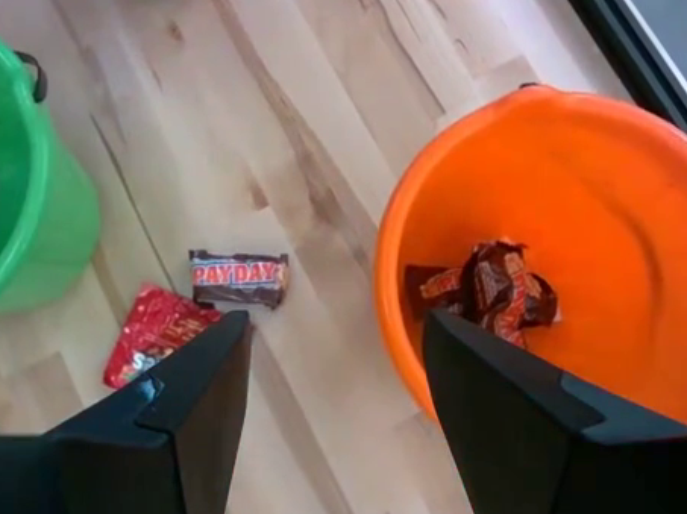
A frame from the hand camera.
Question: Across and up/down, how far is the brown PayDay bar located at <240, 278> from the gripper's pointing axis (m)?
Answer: left 0.052, down 0.074

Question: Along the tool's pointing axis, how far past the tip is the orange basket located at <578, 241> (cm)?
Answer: 18.0

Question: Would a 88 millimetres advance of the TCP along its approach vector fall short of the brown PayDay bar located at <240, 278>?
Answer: yes

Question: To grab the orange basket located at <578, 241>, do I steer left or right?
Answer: right

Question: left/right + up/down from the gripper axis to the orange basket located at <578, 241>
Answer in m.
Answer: right 0.152, down 0.041

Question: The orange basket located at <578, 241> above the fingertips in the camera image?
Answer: yes

